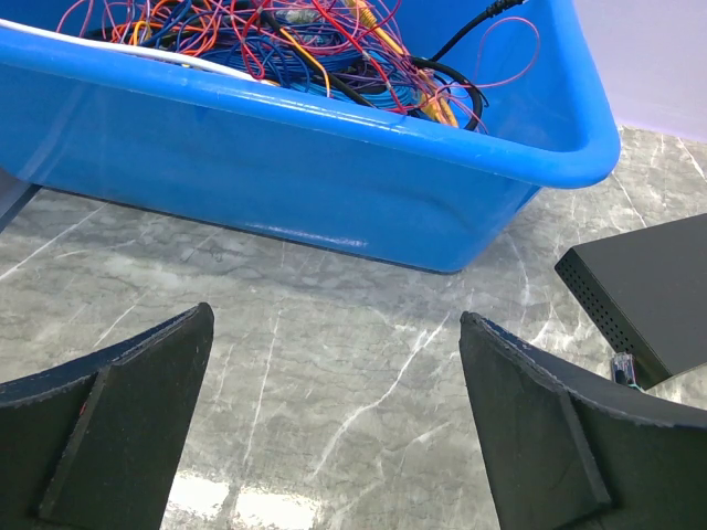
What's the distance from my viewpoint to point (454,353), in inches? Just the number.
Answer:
10.4
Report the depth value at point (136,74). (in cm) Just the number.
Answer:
18.1
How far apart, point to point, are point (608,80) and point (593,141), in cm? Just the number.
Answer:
29.9
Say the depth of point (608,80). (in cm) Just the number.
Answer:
42.9
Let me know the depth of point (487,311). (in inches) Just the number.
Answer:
11.3
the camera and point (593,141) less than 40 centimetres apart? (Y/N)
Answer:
Y
